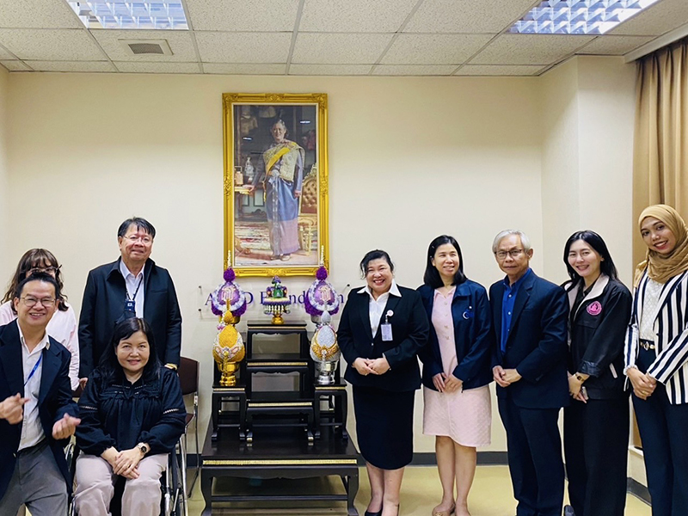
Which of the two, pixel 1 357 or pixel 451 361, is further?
pixel 451 361

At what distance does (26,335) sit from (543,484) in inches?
98.1

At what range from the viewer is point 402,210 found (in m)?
4.71

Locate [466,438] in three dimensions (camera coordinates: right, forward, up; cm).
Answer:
(67, 352, -98)

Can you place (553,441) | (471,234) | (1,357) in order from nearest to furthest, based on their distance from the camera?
(1,357)
(553,441)
(471,234)

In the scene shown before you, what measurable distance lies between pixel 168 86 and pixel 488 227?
99.1 inches

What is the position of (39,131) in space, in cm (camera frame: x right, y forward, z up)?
(-212, 450, 88)

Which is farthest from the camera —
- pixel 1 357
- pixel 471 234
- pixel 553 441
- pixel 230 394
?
pixel 471 234

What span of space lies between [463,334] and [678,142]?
5.64ft

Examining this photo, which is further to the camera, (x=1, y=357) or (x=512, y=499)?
(x=512, y=499)

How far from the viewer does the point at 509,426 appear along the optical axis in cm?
338

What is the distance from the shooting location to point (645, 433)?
2.91 meters

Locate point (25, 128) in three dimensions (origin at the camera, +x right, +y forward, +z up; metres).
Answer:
(-2.21, 4.48, 0.90)

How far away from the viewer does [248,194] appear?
459cm

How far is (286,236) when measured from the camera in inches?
182

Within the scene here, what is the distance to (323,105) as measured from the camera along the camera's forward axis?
4621 mm

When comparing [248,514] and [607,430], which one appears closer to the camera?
[607,430]

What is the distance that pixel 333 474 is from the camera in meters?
3.60

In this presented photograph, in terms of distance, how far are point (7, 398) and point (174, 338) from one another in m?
0.92

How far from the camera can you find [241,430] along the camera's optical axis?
3.92 metres

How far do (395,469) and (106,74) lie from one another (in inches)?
129

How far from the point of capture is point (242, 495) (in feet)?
12.3

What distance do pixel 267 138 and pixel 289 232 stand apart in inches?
27.2
